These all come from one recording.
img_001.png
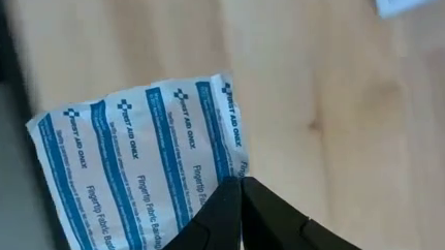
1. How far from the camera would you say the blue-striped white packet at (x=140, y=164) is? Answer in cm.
11.4 cm
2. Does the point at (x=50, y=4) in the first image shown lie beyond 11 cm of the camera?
yep
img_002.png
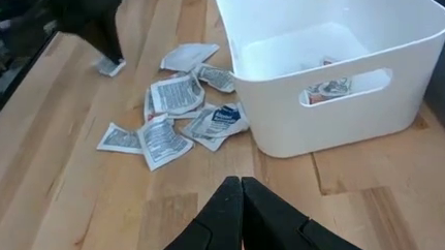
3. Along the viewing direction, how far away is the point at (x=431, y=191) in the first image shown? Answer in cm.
21.2 cm
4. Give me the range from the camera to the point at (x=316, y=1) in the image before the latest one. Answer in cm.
20.3 cm
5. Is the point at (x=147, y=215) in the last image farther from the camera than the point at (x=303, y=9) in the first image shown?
yep
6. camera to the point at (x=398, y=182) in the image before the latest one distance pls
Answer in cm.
21.4 cm
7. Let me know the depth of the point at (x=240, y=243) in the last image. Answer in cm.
6.6 cm
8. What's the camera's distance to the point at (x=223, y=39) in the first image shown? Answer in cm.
21.7 cm
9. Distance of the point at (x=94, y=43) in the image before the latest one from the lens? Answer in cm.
22.8 cm
